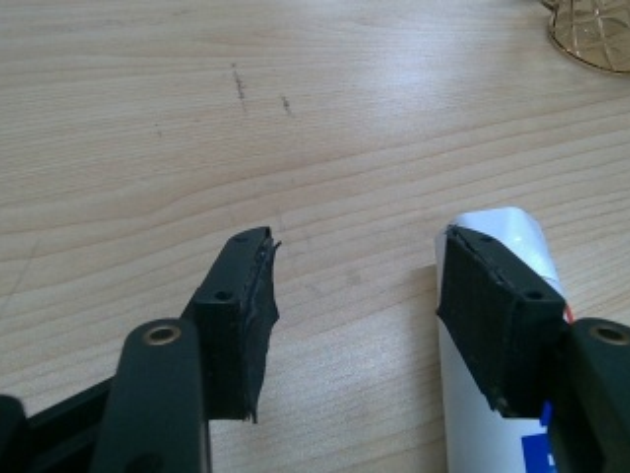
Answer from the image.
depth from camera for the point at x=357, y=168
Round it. 8 inches
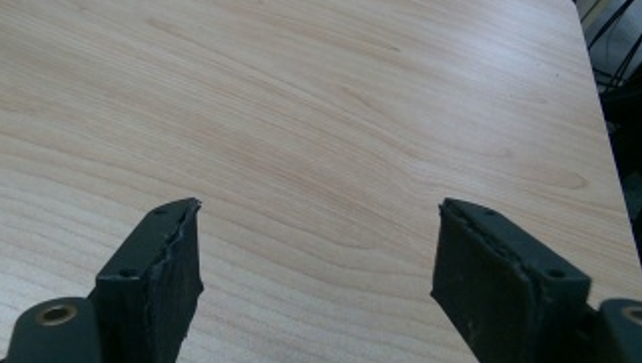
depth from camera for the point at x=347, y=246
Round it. 7 inches
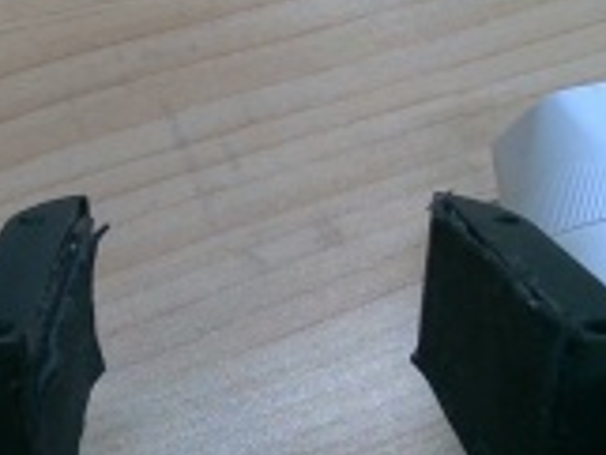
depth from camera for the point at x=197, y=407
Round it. 6 inches
